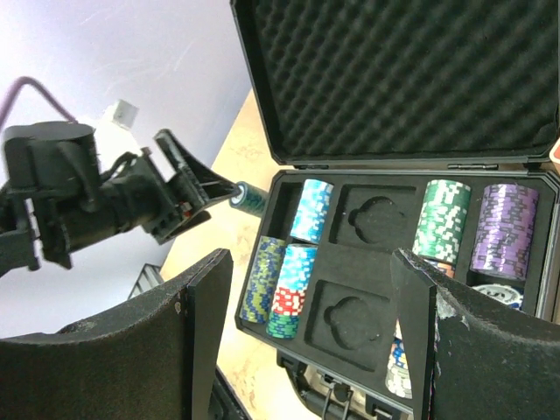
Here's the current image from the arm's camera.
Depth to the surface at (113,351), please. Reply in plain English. I'd estimate 2.6 in.
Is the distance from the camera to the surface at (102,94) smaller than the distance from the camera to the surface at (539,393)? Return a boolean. False
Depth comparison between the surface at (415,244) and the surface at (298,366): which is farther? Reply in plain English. It's the surface at (298,366).
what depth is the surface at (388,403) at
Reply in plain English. It's roughly 12.1 in from the lens.
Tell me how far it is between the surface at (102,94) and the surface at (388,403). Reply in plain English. 24.4 in or so.
